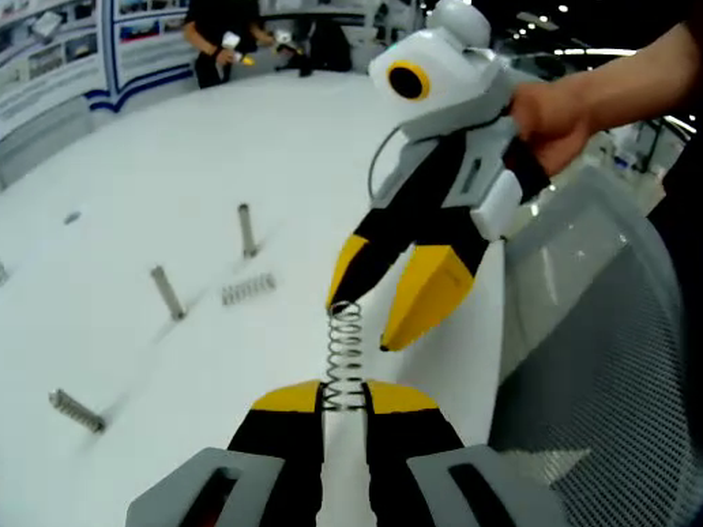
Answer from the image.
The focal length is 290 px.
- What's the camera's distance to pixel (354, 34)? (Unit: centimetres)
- 206.8 centimetres
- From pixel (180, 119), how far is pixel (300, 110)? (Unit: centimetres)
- 36.0 centimetres
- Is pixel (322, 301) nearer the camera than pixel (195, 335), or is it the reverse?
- Pixel (195, 335)
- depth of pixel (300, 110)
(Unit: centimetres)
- 71.2 centimetres
